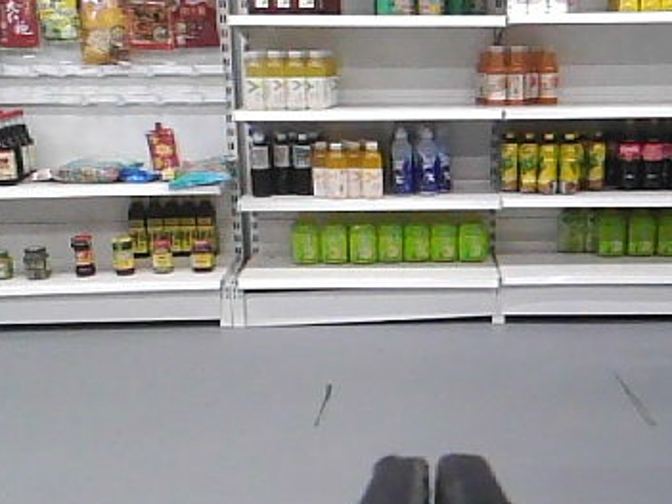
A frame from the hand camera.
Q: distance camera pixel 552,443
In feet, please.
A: 7.4 ft
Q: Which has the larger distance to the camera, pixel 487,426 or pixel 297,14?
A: Pixel 297,14
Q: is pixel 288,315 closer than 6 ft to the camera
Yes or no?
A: No
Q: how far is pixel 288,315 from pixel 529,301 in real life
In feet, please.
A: 2.7 ft
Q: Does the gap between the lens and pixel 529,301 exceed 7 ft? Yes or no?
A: Yes
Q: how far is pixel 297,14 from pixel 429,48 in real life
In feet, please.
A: 1.7 ft
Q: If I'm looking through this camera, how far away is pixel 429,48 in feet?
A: 10.9 ft
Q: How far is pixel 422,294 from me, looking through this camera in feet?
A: 10.4 ft
